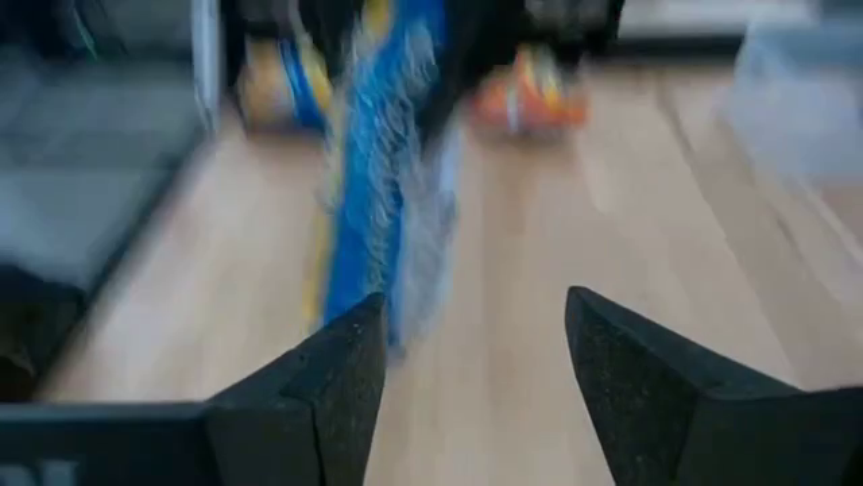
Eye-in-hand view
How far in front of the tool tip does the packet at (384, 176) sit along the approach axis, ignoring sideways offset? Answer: 4.8 centimetres
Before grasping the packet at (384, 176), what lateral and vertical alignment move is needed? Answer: 2.6 centimetres to the left, then 2.5 centimetres up
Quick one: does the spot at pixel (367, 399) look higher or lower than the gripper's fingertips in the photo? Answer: lower
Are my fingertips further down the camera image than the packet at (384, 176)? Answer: yes
